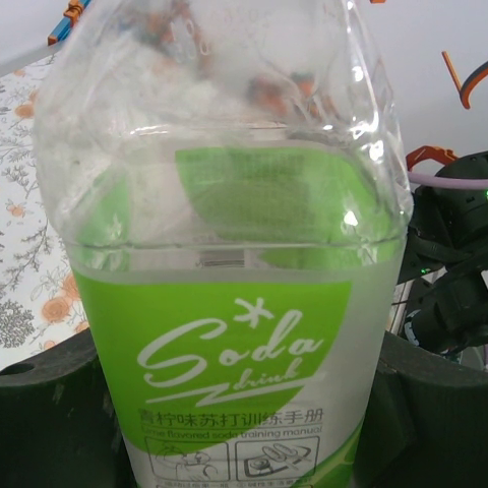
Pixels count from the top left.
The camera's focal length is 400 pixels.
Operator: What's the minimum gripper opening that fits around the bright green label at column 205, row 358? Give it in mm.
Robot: Around 39 mm across.
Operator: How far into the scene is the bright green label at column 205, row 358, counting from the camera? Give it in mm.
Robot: Roughly 64 mm from the viewpoint.
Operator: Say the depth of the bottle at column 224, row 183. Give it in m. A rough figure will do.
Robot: It's roughly 0.06 m from the lens.
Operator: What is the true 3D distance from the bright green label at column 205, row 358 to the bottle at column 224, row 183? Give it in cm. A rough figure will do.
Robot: Estimated: 3 cm.
